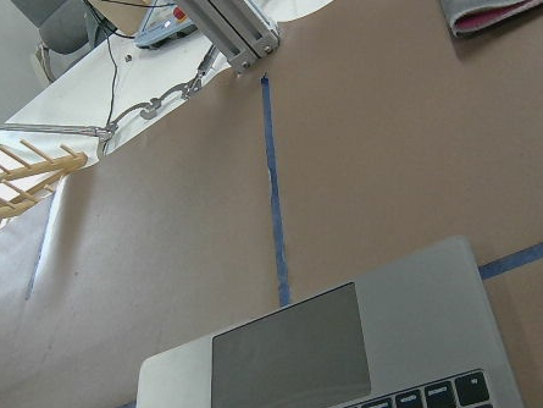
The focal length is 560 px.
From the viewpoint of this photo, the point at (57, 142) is 117.3 cm away.
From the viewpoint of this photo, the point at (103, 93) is 123.0 cm away.
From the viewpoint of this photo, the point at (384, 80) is 52.5 cm away.
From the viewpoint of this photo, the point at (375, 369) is 36.7 cm away.
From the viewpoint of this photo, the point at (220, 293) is 50.7 cm away.
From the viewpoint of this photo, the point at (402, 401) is 34.4 cm away.
